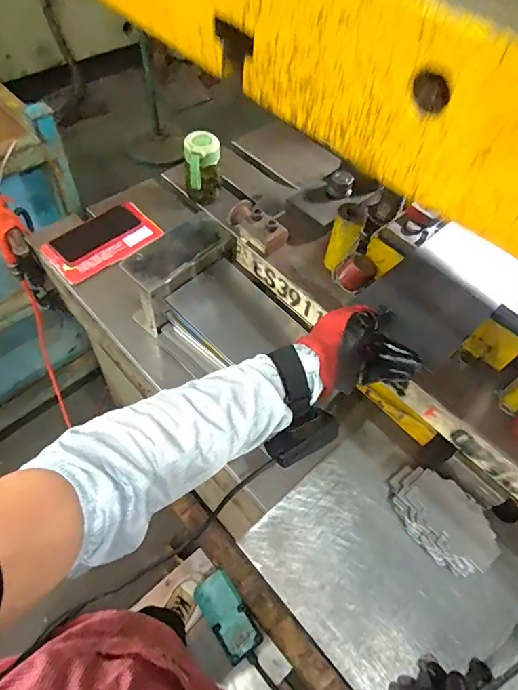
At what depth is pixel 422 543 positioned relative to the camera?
555 mm

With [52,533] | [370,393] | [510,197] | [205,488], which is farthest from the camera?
[205,488]

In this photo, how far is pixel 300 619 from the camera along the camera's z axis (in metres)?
0.520

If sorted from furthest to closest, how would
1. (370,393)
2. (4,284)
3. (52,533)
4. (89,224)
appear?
1. (4,284)
2. (89,224)
3. (370,393)
4. (52,533)

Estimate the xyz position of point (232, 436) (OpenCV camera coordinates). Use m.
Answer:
(-0.023, 0.077, 0.370)

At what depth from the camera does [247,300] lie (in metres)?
0.698

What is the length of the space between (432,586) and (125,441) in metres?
0.447

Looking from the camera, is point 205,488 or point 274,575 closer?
point 274,575

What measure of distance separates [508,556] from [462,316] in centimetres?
31.7

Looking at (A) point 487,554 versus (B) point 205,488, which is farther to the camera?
(B) point 205,488

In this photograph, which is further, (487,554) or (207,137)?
(207,137)

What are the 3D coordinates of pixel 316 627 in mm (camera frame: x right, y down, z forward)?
(68, 329, 511)

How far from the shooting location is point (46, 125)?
3.212 feet

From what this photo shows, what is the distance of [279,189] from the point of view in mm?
917

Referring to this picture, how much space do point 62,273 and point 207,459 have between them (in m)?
0.557

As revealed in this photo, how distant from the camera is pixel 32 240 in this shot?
0.820m

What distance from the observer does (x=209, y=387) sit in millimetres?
379

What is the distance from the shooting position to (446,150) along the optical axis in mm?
229

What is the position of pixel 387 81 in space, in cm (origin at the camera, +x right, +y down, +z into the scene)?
(6.8, -14.0, 23.3)

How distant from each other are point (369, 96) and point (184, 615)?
49.81 inches

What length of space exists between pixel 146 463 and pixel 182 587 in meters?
1.058

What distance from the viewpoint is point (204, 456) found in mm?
356

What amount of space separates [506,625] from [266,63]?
2.123 ft
